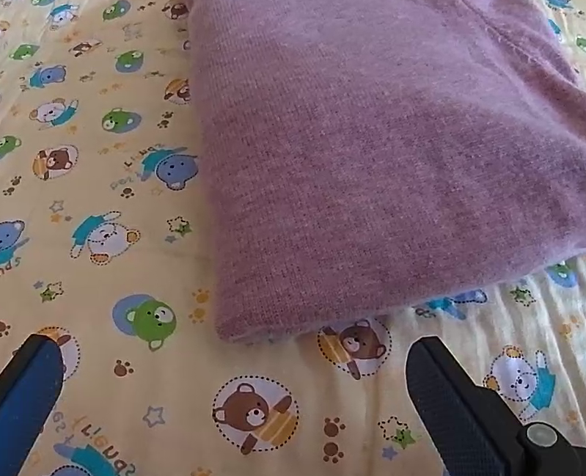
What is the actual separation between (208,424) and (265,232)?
0.076 m

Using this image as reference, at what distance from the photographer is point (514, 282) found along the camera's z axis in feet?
0.667

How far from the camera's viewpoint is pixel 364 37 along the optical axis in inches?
8.67

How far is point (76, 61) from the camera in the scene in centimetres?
31.8

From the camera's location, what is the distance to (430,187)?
0.173m

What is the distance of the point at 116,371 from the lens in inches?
6.64

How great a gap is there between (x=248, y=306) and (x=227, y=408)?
1.66 inches

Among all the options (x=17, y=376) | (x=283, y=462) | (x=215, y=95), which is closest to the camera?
(x=17, y=376)

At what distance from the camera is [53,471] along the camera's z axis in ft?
0.455

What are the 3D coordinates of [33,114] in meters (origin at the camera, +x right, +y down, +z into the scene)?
(-0.184, -0.088, 0.276)

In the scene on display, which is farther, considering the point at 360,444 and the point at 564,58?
the point at 564,58

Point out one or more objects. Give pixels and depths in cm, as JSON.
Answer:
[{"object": "folded purple knit garment", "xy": [397, 132], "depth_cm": 17.9}, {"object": "yellow bear-print quilt", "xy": [97, 278], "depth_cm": 19.8}]

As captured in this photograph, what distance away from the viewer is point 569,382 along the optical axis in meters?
0.171

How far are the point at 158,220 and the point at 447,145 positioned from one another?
14.3 cm

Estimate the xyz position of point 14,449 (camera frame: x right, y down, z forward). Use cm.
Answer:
(-5.8, 4.7, 7.6)

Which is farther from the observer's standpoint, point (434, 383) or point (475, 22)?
point (475, 22)

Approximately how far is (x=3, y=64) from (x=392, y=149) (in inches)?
13.66

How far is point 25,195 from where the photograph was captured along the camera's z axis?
0.232 m
